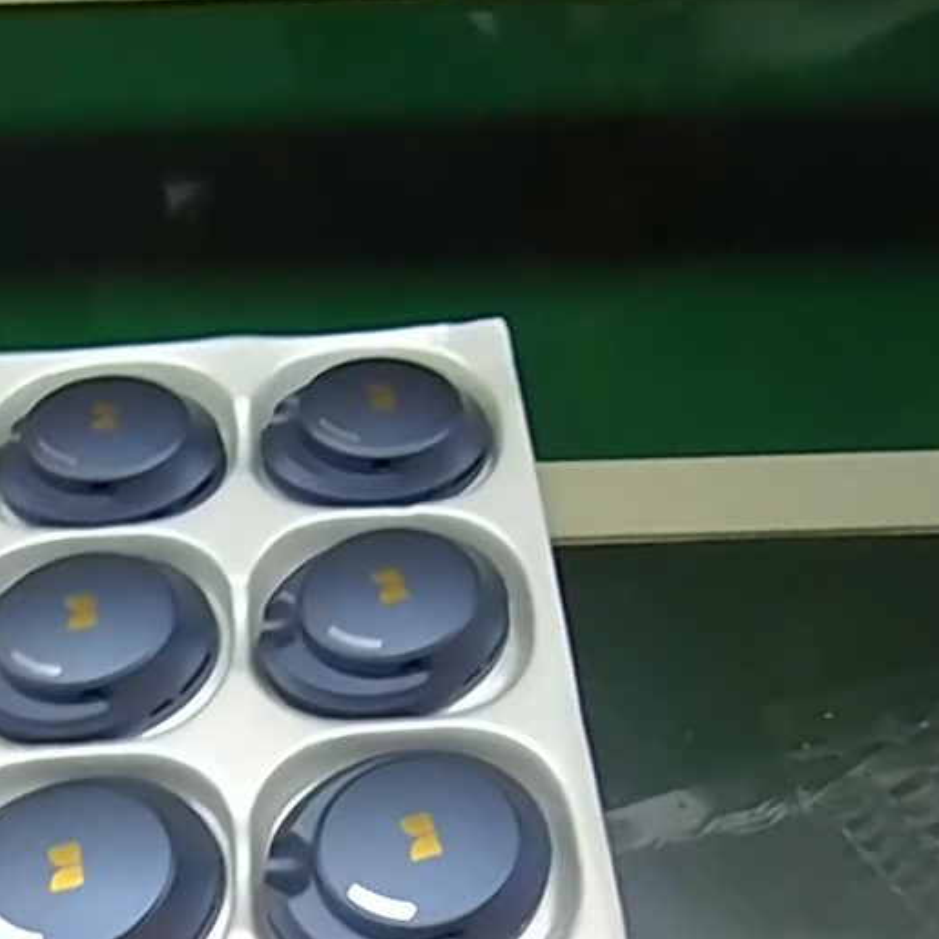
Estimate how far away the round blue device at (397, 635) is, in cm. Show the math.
Opposite edges: (261, 624), (509, 624)
Actual size ≈ 9.1 cm
Size in the image = 509 - 261 = 248 px
Focal length ≈ 1030 px
Distance from the camera = focal length * actual size / size in the image = 1030 * 9.1 / 248 = 37.8 cm
